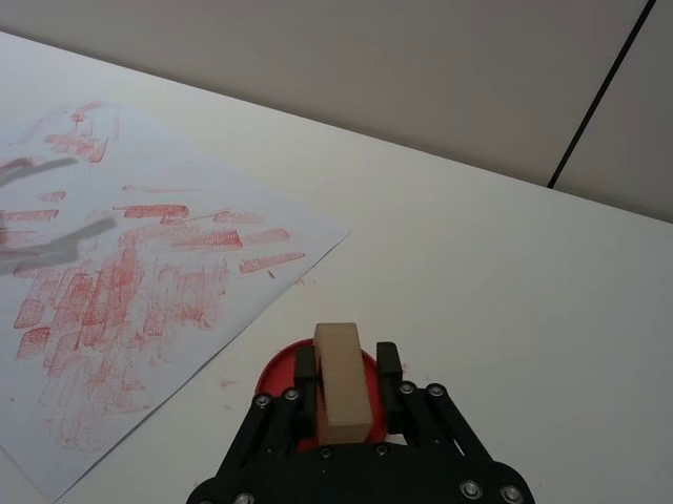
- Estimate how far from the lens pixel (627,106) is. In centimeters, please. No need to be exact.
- 32 cm from the camera.
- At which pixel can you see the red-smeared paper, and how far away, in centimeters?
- (136,273), 24 cm
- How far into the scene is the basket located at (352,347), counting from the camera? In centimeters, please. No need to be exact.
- I can't tell, because I don't see any basket.
